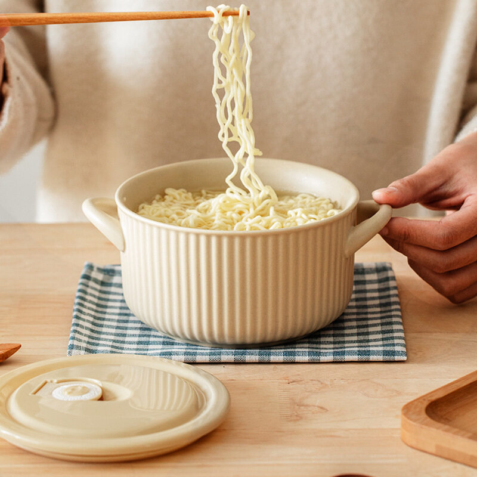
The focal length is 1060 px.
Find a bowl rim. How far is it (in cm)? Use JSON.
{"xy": [232, 232], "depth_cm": 68.3}
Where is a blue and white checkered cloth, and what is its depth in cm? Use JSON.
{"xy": [325, 344], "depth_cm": 73.6}
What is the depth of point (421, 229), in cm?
75.7
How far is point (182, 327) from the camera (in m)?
0.719
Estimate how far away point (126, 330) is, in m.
0.759
